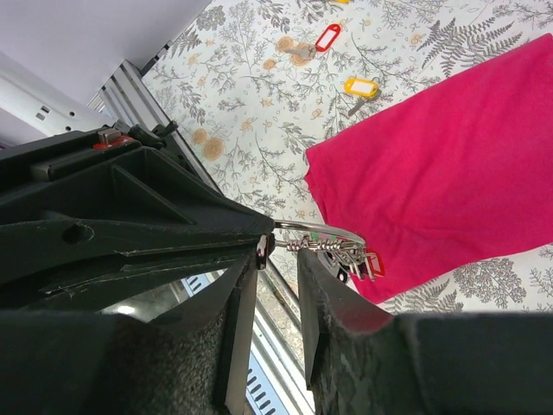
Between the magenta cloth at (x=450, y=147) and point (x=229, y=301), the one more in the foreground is point (x=229, y=301).
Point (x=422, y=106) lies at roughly 0.416 m from the camera.
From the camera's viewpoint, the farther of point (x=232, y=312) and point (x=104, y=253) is point (x=104, y=253).
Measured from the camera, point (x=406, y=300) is 0.387 m away.
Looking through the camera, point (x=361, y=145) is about 0.427 m away.
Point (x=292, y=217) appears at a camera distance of 0.467 m.
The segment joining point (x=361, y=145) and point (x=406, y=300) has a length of 0.194 m.
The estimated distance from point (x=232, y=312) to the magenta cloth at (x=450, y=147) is 0.387 m.
